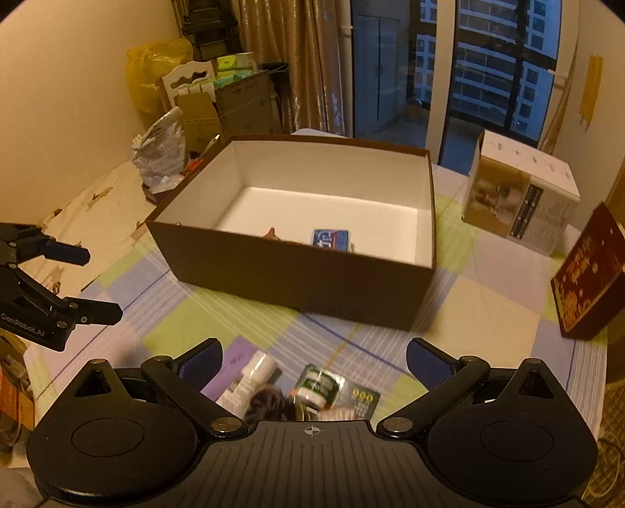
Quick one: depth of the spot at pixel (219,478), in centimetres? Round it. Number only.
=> 4
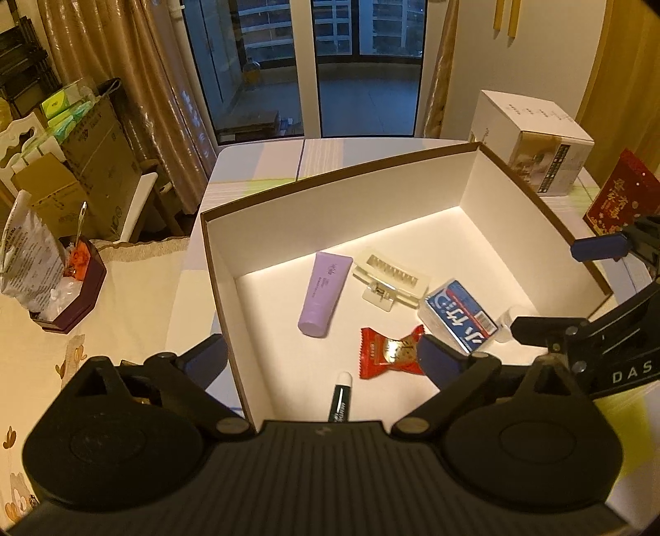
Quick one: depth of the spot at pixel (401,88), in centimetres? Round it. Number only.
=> 221
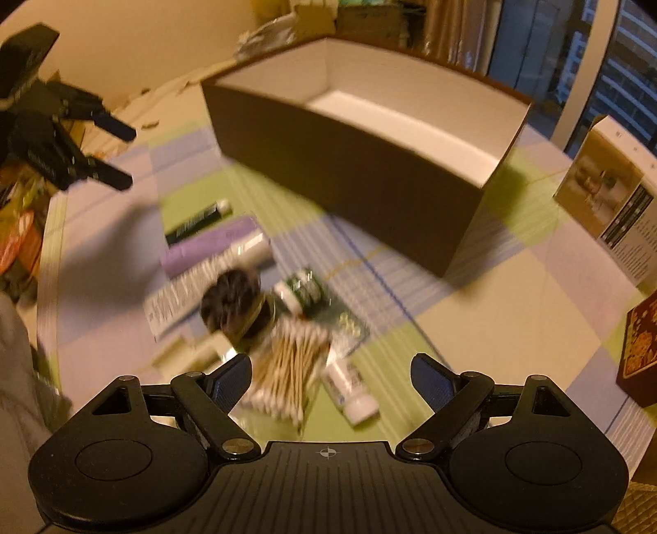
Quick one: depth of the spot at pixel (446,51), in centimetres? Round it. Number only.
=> 112
